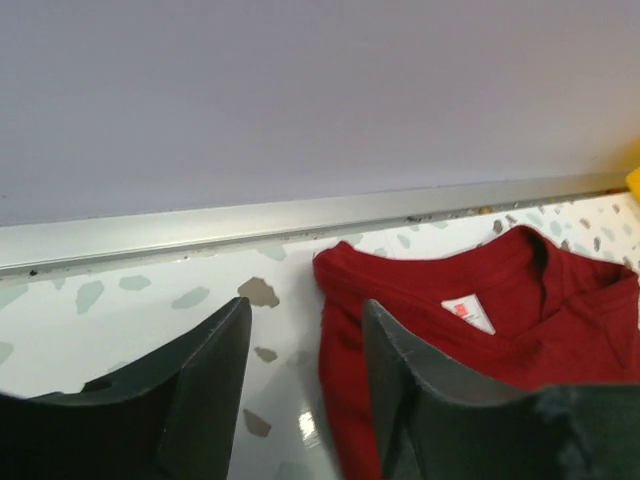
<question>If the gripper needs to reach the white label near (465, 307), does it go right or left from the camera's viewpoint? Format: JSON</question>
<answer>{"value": "right"}</answer>
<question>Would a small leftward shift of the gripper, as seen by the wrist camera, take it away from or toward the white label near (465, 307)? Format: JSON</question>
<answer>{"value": "away from"}</answer>
